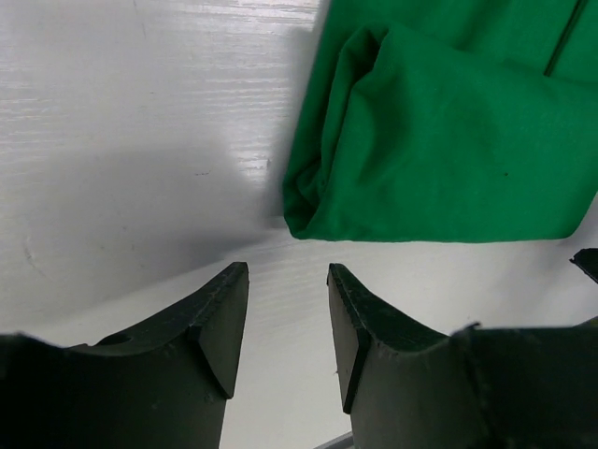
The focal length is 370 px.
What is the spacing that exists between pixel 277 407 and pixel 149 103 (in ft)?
0.608

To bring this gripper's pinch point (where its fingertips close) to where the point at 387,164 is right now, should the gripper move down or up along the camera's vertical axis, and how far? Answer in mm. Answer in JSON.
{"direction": "up", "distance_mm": 41}

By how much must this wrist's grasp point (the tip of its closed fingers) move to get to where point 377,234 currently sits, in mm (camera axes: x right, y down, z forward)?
(39, -14, 11)

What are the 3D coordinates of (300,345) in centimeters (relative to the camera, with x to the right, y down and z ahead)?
(-0.1, 6.6, 20.8)

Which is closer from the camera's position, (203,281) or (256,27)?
(256,27)

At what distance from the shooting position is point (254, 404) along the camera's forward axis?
0.212 meters

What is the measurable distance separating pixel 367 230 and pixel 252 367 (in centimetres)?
10.1

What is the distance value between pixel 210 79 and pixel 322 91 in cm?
4.3

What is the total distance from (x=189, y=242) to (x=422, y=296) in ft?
0.526

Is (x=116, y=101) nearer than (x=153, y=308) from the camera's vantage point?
Yes

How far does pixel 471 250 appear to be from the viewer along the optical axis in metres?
0.243

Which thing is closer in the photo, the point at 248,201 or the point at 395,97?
the point at 395,97

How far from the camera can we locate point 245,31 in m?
0.125

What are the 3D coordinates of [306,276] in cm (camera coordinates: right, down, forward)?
(0.3, 2.4, 18.7)

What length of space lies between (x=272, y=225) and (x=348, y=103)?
0.204 feet

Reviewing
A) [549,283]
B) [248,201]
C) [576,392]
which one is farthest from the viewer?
[549,283]

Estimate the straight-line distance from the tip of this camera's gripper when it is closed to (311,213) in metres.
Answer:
0.027

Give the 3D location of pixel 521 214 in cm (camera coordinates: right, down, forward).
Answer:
(11.8, -0.8, 19.5)

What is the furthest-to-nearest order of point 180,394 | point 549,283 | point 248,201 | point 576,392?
point 549,283
point 248,201
point 180,394
point 576,392

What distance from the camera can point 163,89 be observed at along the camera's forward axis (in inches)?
4.78

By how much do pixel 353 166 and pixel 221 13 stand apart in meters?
0.069

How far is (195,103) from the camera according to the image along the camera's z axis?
0.420 feet

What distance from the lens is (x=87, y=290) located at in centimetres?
13.9

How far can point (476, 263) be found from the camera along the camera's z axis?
253 mm

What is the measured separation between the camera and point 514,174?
0.172 m

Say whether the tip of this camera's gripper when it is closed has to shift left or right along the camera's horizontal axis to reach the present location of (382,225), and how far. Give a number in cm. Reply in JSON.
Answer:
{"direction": "right", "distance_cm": 4.1}

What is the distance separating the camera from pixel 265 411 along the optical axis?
0.219m
